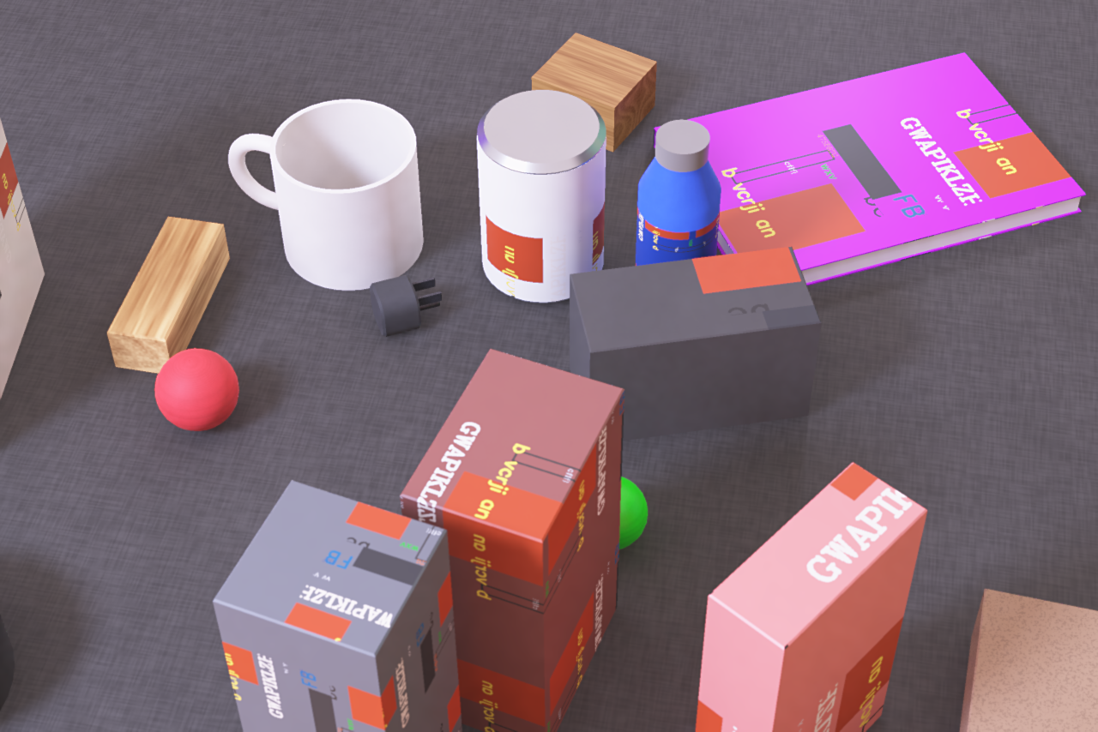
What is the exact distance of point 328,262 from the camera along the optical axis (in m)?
1.106

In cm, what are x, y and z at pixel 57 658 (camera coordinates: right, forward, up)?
(-25.0, 93.8, -14.9)

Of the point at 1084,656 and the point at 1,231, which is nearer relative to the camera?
the point at 1084,656

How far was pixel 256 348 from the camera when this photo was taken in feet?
3.567

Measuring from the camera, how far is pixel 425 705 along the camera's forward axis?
0.781m

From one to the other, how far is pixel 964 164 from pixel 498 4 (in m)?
0.359

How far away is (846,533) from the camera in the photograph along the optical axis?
2.572ft

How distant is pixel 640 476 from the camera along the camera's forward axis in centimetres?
101.8

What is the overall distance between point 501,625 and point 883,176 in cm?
47.1

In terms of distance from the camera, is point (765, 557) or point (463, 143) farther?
point (463, 143)

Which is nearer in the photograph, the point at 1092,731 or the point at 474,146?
the point at 1092,731

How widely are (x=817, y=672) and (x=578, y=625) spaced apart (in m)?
0.136

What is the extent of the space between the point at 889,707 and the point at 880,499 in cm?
16.4

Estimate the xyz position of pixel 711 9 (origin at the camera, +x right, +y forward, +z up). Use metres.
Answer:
(0.116, 1.315, 0.255)

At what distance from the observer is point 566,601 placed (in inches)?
33.33

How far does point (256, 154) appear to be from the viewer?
47.58 inches

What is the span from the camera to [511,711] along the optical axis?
2.893ft
